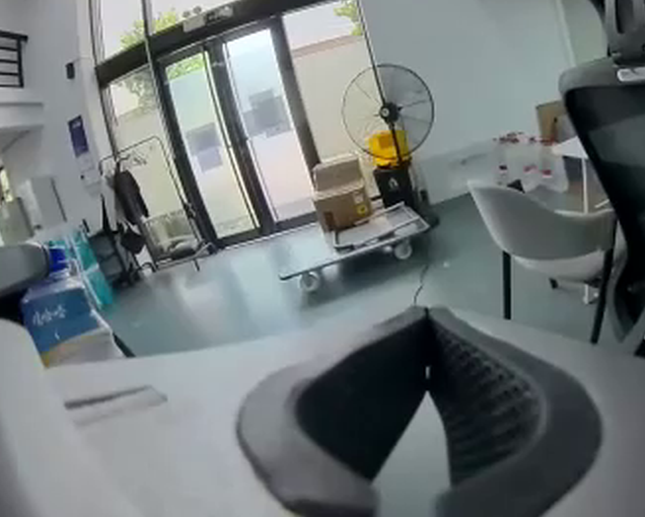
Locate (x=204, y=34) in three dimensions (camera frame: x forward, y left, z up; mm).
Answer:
(2949, 1579, 2401)

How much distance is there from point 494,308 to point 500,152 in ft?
6.428

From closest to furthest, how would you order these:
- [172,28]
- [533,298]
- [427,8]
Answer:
[533,298] → [427,8] → [172,28]

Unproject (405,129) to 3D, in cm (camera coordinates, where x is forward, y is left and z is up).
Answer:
(225.0, -64.7, 105.4)

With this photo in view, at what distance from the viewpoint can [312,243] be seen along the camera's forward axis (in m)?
2.618

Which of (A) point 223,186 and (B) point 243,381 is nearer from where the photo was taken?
(B) point 243,381

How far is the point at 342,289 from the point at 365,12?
105.93 inches

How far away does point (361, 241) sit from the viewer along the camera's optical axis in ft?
7.087

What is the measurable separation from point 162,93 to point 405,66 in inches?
115.76

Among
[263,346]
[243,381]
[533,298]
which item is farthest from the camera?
[263,346]

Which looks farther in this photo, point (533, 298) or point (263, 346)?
point (263, 346)

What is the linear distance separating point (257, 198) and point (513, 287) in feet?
9.936

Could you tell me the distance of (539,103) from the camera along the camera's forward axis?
2.419m

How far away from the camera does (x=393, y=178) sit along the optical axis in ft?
9.076

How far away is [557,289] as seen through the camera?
1.202 meters

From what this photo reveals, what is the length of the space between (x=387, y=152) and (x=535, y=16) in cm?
244.0

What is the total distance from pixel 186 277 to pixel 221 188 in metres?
1.092

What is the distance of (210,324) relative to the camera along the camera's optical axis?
7.850 ft

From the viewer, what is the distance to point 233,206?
3.800 m

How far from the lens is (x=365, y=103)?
2934mm

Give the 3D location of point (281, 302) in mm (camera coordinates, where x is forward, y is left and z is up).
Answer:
(2311, 297, -317)

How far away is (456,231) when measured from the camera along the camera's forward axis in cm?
221.8

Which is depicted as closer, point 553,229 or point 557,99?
point 553,229
